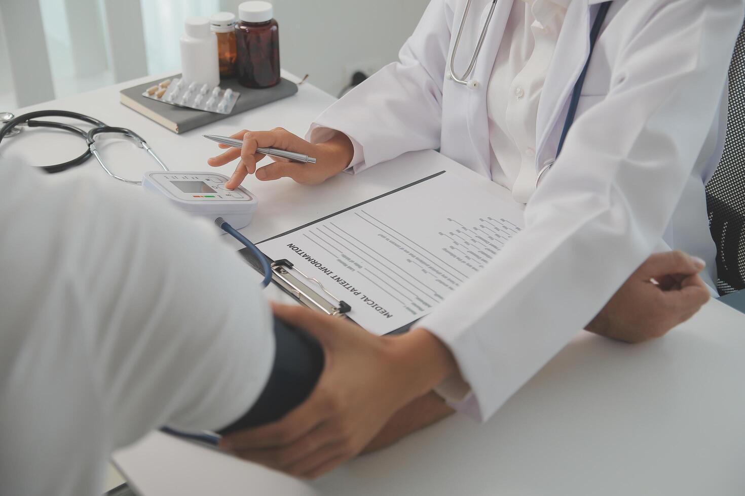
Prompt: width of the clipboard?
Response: 208 mm

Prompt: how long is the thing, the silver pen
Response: 142 mm

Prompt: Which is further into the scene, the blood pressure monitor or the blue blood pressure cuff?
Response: the blood pressure monitor

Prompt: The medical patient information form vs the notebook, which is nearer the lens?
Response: the medical patient information form

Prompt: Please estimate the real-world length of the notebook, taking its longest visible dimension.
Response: 242 mm

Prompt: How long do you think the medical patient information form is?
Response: 282 mm

